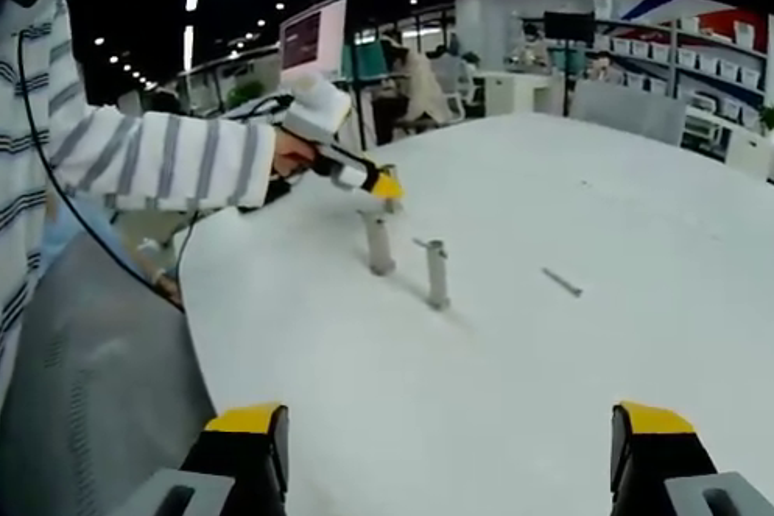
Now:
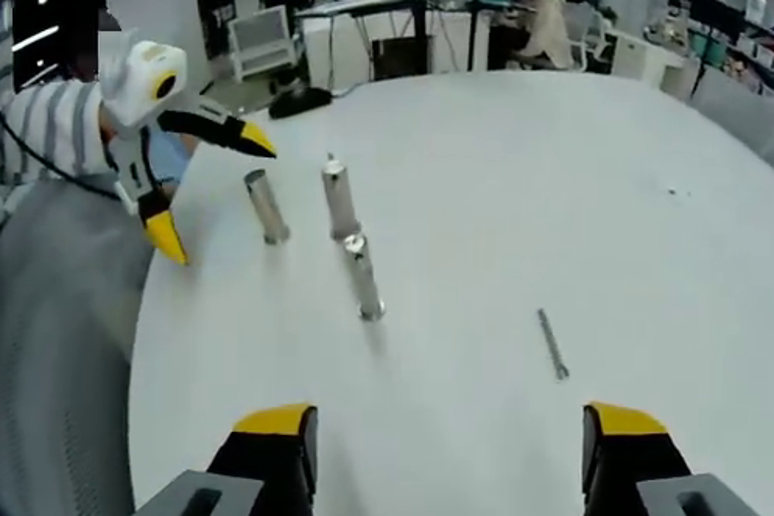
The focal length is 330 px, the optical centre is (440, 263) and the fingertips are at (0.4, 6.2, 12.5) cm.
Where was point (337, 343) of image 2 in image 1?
[427, 328]
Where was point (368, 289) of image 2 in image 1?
[442, 278]
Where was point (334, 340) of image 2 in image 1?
[423, 327]
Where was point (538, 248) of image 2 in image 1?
[520, 238]
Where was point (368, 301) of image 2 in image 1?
[440, 291]
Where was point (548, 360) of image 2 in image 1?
[564, 290]
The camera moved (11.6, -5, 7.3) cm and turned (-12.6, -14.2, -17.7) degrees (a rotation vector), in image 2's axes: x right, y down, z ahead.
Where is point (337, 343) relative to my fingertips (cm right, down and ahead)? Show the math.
Match in image 1: (427, 328)
Lens distortion: small
Without the rotation = (427, 328) rotated by (12.6, 14.2, 17.7) degrees = (500, 261)
Shift in x = 500 - 337 = 163 px
Pixels from centre = 500 - 440 = 60 px
Depth = (focal length · move right - pixels from centre · move ahead) / shift = (330 · 11.6 - 60 · 7.3) / 163 = (3828 - 438) / 163 = 3390 / 163 = 20.8 cm
Right of the camera ≈ -6.9 cm
Down from the camera ≈ 5.4 cm
From the fingertips = (right, down, depth) - fingertips = (-6.9, 5.4, 20.8) - (0.4, 6.2, 12.5) = (-7.3, -0.8, 8.3) cm
Would closing now pinch that exact spot? no
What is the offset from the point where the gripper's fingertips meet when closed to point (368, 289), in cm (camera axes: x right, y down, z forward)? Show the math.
Match in image 1: (442, 278)
Lens distortion: small
Without the rotation = (442, 278) rotated by (12.6, 14.2, 17.7) degrees = (532, 218)
Shift in x = 532 - 368 = 164 px
Pixels from centre = 532 - 440 = 92 px
Depth = (focal length · move right - pixels from centre · move ahead) / shift = (330 · 11.6 - 92 · 7.3) / 164 = (3828 - 671.6) / 164 = 3156.4 / 164 = 19.2 cm
Right of the camera = (x - centre x) · depth / focal length = (368 - 440) · 19.2 / 330 = -4.2 cm
Down from the camera = (y - centre y) · depth / focal length = (289 - 263) · 19.2 / 330 = 1.5 cm
From the fingertips = (right, down, depth) - fingertips = (-4.2, 1.5, 19.2) - (0.4, 6.2, 12.5) = (-4.6, -4.7, 6.7) cm
Would closing now pinch that exact spot? no
